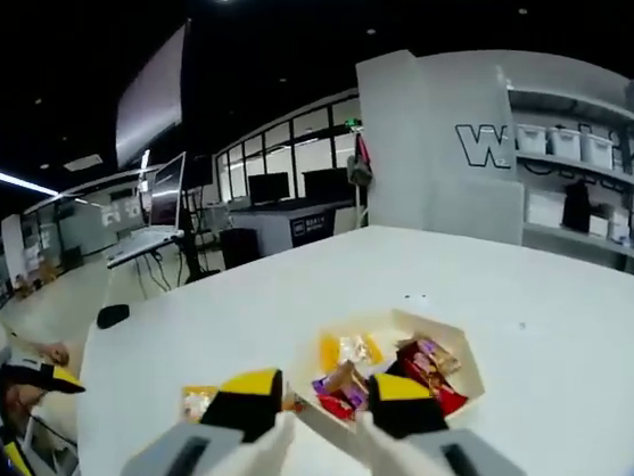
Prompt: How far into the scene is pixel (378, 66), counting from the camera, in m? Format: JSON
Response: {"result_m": 2.17}

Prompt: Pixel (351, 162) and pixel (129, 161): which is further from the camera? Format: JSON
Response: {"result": "pixel (351, 162)"}

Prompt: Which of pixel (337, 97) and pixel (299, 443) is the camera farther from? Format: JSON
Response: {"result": "pixel (337, 97)"}

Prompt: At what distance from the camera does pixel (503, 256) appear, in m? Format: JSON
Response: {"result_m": 0.58}

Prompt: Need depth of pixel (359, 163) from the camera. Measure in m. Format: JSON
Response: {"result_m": 2.45}

